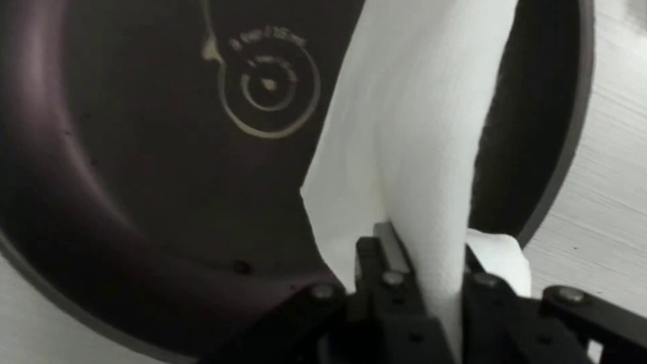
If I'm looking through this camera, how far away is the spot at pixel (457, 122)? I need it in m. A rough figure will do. About 0.13m.
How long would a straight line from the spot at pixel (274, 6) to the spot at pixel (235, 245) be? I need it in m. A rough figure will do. 0.14m or so.
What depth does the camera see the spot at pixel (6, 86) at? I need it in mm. Looks like 252mm.
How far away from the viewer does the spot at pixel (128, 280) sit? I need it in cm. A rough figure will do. 28cm.
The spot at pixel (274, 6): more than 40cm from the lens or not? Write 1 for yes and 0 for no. 0
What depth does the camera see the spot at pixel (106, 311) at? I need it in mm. It's 253mm away.
